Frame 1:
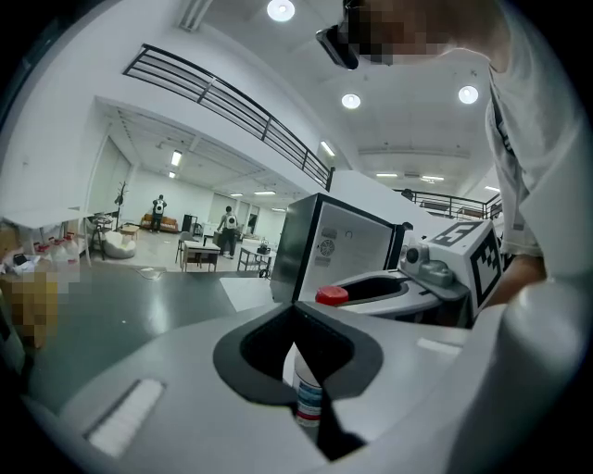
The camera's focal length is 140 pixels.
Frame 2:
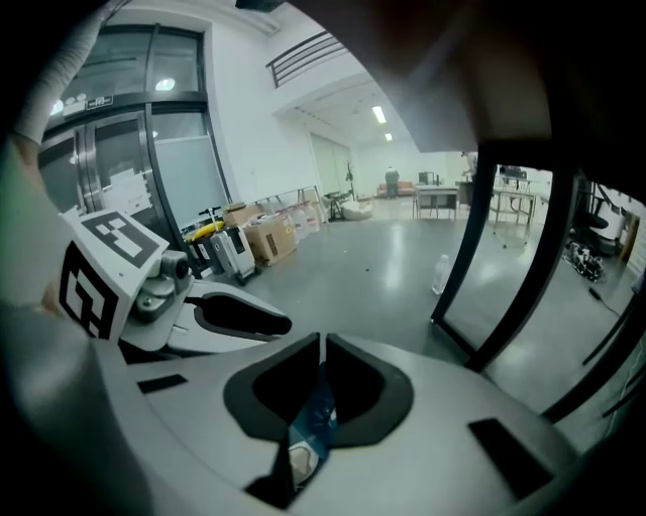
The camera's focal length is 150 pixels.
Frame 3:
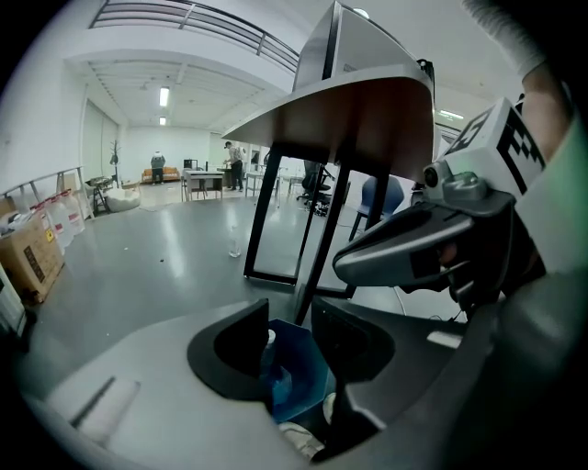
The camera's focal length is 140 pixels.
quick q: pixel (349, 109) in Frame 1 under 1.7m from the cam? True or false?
False.
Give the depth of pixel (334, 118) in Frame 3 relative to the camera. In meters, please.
Estimated at 0.19m.
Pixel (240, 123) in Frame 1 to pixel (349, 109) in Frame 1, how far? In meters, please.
Best guess: 4.04m.
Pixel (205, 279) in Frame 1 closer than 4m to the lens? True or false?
True.
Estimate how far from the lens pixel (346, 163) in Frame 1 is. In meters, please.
About 6.07m.
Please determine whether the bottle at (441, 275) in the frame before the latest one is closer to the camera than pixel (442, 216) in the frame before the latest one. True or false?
True.
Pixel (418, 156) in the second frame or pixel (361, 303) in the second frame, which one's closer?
It looks like pixel (361, 303) in the second frame is nearer.
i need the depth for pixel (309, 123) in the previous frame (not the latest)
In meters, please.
It's about 3.19m away.
